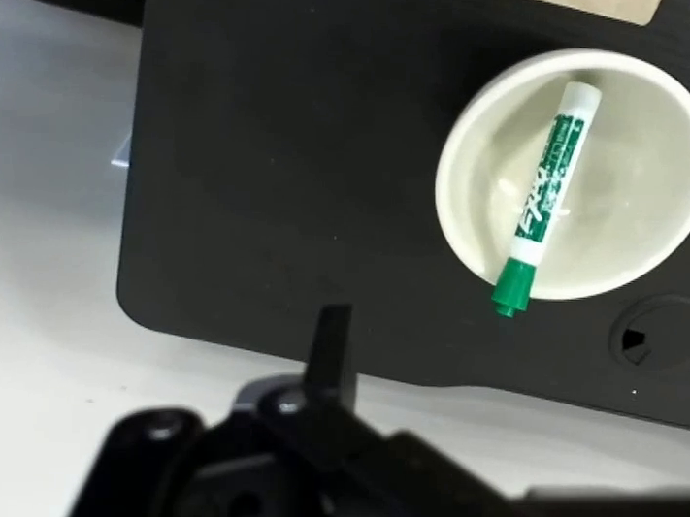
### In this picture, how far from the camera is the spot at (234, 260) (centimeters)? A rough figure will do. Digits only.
43

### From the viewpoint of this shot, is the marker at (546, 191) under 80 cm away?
Yes.

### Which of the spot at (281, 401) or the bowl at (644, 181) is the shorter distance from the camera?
spot at (281, 401)

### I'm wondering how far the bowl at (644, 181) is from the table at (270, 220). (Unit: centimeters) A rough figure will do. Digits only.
21

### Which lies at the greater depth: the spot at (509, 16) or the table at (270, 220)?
table at (270, 220)

